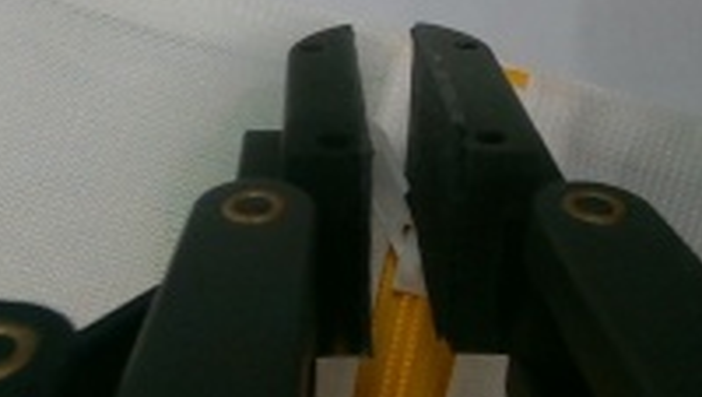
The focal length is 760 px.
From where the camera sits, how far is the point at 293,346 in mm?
54

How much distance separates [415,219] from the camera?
0.315 feet

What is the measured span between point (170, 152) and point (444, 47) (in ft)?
0.138

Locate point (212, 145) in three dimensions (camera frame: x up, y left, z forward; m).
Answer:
(0.008, 0.020, 0.108)

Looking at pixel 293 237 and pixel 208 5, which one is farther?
pixel 208 5

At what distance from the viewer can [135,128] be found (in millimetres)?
108

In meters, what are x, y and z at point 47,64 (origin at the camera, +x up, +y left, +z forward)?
(0.019, 0.045, 0.109)

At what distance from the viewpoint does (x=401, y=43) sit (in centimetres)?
11.9

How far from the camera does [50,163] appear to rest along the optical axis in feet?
0.343

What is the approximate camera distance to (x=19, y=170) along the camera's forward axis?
0.340 feet

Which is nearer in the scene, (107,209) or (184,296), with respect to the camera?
(184,296)

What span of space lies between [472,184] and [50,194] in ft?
0.198

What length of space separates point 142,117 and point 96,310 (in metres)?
0.028

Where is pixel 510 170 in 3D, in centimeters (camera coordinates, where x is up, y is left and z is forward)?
(0.3, -1.5, 7.4)

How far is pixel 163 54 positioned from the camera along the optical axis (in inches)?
4.39

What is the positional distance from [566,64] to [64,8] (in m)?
0.079

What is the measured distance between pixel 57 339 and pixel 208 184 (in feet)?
0.168

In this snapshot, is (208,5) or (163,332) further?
(208,5)

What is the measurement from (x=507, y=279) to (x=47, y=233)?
62 millimetres

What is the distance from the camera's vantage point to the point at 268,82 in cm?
11.2

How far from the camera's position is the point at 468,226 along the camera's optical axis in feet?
0.241
